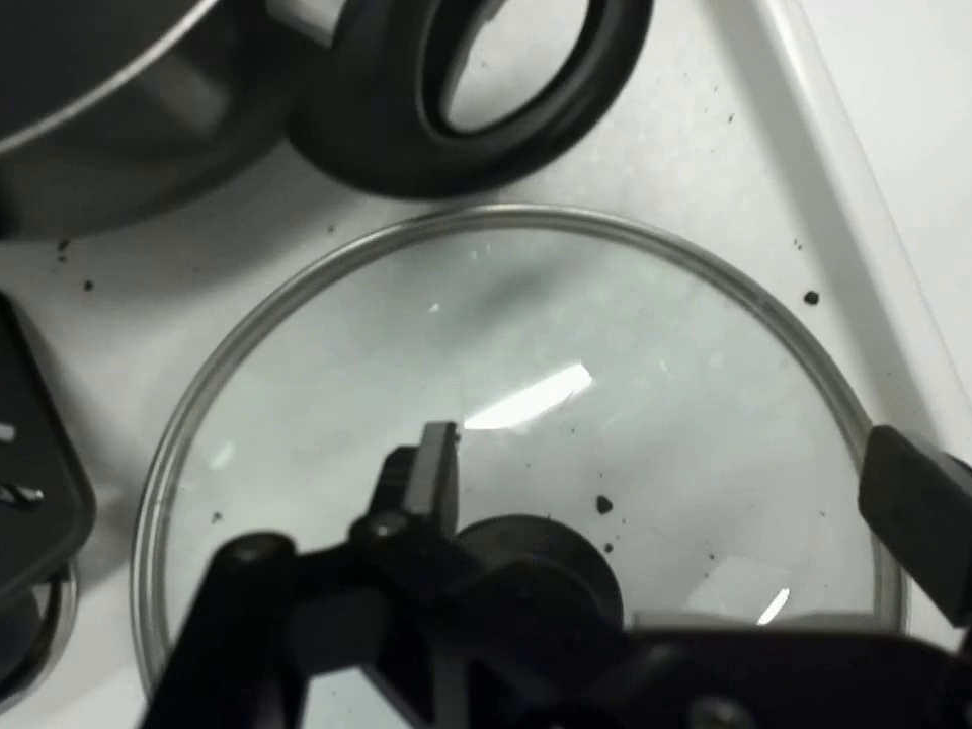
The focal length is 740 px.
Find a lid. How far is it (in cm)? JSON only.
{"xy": [545, 325], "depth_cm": 25.4}
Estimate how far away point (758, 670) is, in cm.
8.9
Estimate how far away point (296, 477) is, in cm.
25.4
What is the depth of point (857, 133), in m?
0.262
